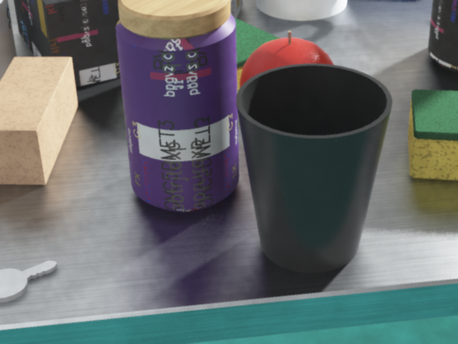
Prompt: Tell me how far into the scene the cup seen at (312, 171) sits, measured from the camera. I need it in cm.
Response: 50.8 cm

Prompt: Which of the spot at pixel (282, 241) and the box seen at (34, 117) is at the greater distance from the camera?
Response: the box seen at (34, 117)

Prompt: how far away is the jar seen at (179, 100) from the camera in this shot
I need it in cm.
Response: 56.5 cm

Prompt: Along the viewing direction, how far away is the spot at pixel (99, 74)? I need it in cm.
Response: 77.5 cm

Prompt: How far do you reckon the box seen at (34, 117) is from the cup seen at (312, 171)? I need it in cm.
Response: 22.8 cm

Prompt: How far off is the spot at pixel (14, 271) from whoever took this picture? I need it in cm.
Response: 56.4 cm

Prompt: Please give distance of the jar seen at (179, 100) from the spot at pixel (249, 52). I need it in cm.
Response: 20.2 cm

